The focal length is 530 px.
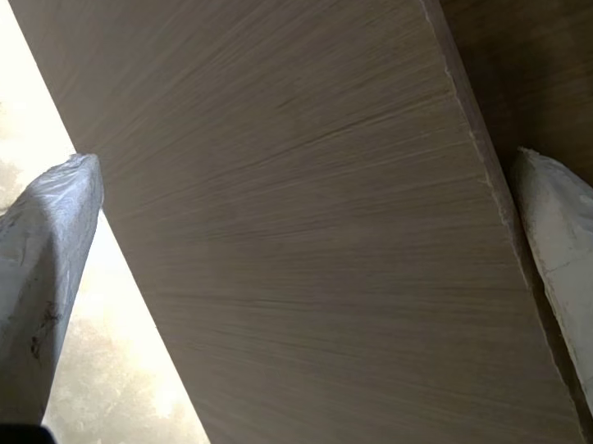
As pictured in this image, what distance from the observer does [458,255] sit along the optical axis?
129mm

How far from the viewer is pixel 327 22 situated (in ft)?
0.427

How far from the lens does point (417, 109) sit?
0.399 feet

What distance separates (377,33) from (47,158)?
44.1cm

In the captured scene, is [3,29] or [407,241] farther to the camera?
[3,29]

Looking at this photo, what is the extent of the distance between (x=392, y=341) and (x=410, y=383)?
1.5 cm

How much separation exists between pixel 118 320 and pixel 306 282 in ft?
1.160

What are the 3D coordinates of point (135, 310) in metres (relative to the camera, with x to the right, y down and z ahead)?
(-0.153, 0.084, 0.497)

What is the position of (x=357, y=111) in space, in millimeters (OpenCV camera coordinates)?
(15, -28, 135)

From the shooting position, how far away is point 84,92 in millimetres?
263

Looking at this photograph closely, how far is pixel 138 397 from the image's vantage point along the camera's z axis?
49.0cm

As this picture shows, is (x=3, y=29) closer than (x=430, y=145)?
No

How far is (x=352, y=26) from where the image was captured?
12.5cm

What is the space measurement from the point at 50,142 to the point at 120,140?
0.279 m

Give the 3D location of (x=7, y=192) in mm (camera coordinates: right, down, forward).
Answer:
(-261, -27, 460)

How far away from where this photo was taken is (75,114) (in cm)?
28.0

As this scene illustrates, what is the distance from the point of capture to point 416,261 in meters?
0.140

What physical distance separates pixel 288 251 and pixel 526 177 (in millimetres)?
91

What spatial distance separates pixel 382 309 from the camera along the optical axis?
158 mm
